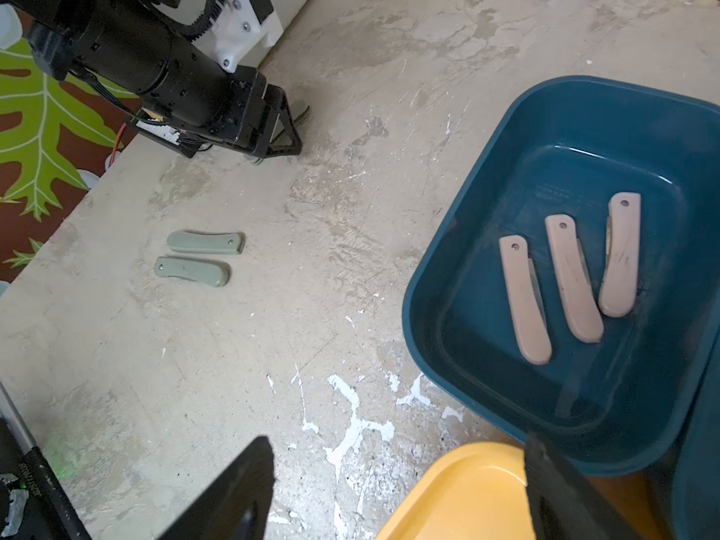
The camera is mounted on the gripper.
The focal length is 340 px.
To bring the fingertips to the blue tray @ (587, 139), the gripper must move 16 centimetres to the right, 5 centimetres up and 24 centimetres forward.
